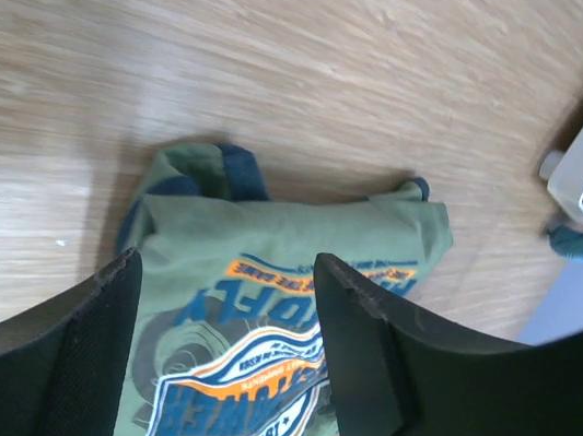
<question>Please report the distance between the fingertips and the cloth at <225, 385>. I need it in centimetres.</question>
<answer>13.2 cm</answer>
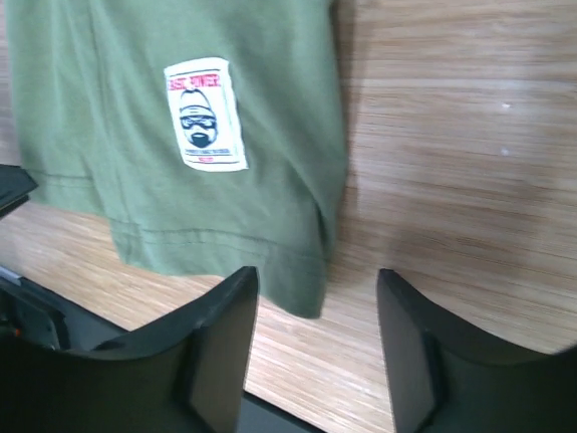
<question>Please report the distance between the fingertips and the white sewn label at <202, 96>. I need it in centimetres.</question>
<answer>8.1 cm</answer>
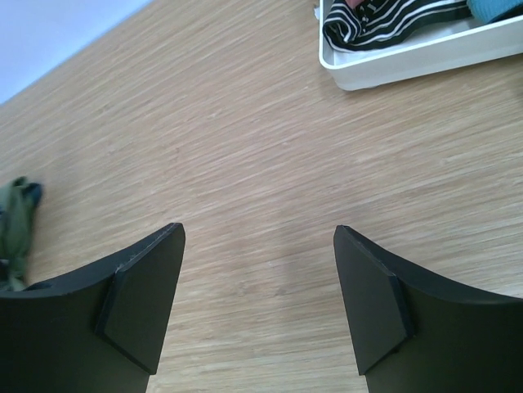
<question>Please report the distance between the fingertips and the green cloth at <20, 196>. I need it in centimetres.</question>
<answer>42.3 cm</answer>
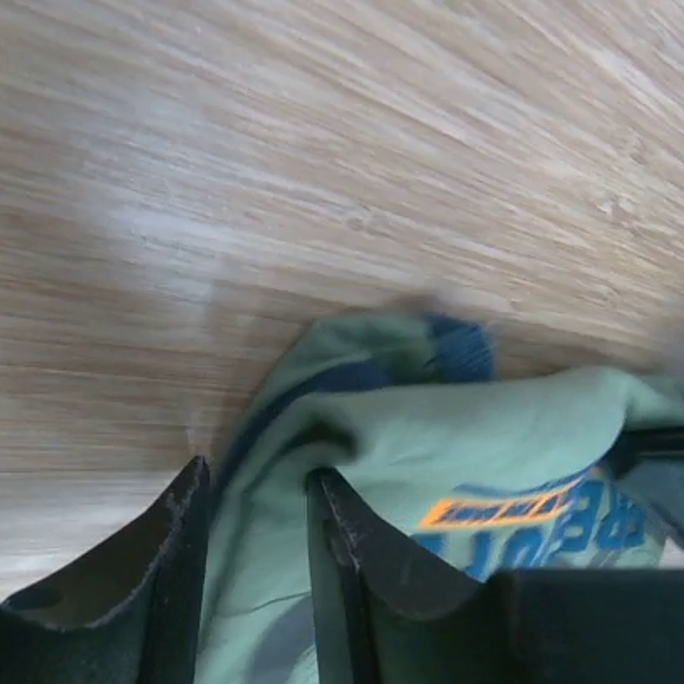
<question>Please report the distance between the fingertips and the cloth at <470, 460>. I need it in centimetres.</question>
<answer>5.5 cm</answer>
